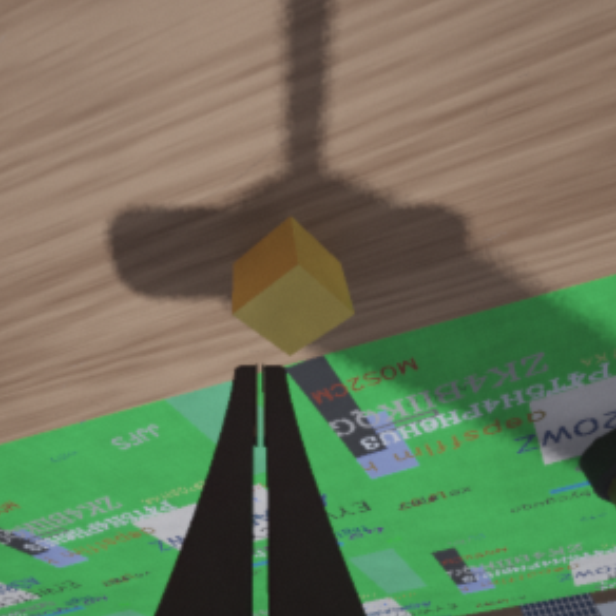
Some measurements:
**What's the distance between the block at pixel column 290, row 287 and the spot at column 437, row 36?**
about 0.093 metres

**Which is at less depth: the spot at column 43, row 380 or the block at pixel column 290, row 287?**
the block at pixel column 290, row 287

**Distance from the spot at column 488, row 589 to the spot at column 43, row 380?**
about 0.524 metres

